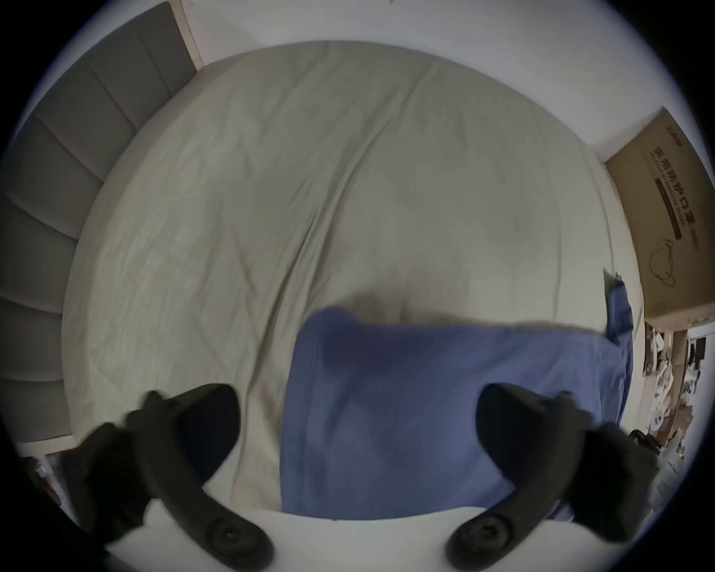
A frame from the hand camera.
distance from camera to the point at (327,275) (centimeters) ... 16
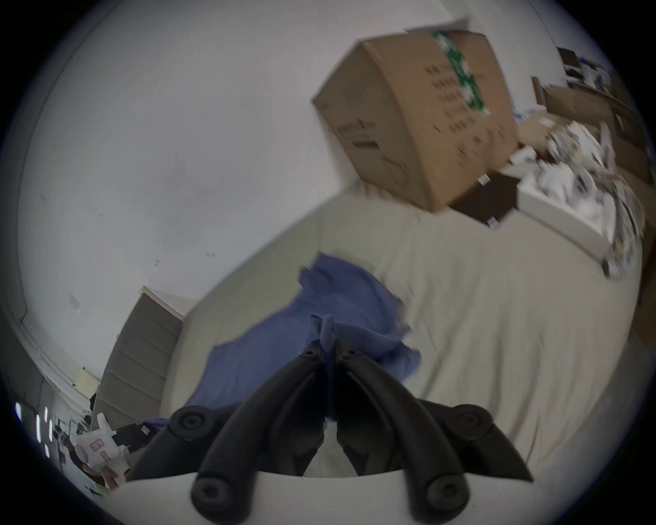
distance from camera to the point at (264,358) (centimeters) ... 45
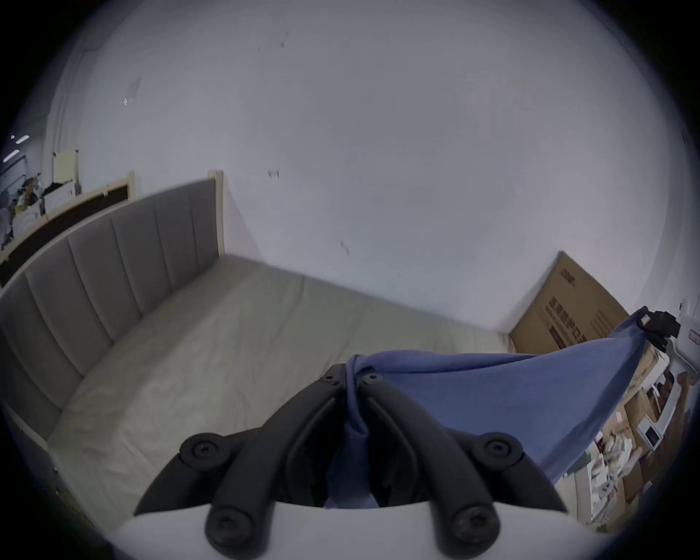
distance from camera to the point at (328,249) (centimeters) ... 81
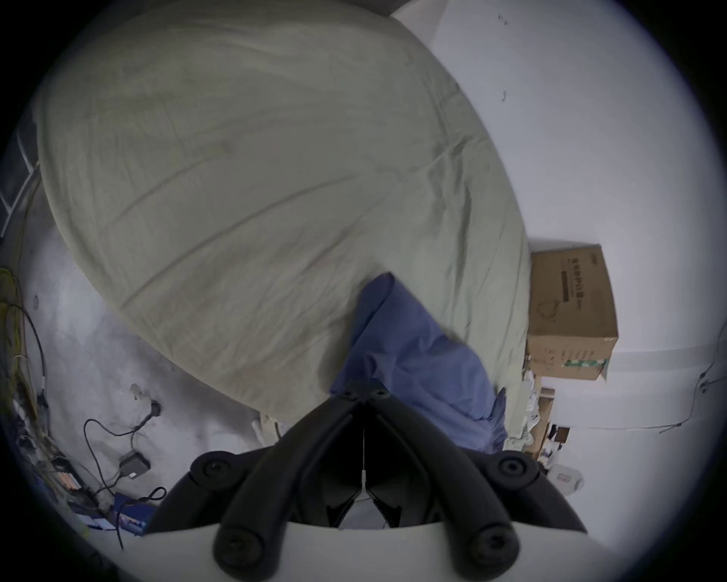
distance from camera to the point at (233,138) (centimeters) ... 11
